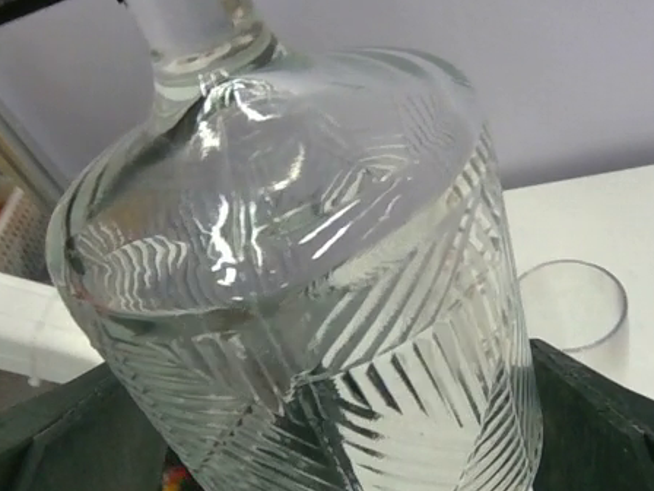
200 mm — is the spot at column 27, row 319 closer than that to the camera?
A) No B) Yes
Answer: A
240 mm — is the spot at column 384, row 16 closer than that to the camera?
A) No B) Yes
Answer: A
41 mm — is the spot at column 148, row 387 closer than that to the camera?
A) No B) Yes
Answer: A
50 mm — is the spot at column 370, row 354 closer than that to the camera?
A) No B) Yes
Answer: A
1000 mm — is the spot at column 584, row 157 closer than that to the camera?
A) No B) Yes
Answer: B
